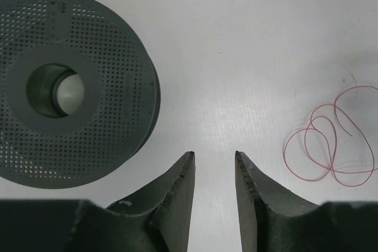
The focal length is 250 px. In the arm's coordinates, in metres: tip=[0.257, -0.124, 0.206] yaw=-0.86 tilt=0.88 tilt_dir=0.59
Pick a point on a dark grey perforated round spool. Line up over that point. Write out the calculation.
Dark grey perforated round spool: at (58, 89)
Going straight down, the gripper lands at: (195, 140)
Offset right in the image ≈ -0.175 m
Offset up in the image ≈ 0.066 m
Image right, in the arm's axes = (cos(yaw), sin(yaw)) = (cos(-0.86), sin(-0.86)) = (0.652, -0.758)
Image up, in the arm's axes = (-sin(yaw), cos(yaw)) = (0.758, 0.652)
Move = offset right · image right + offset up · image up = -0.175 · (0.652, -0.758) + 0.066 · (0.758, 0.652) = (-0.064, 0.176) m
New position = tip + move = (0.257, -0.124) + (-0.064, 0.176) = (0.193, 0.052) m
Distance to move = √((-0.064)² + 0.176²) = 0.187 m
Lined up before the move (within 0.02 m)? 0.187 ≥ 0.02, so no
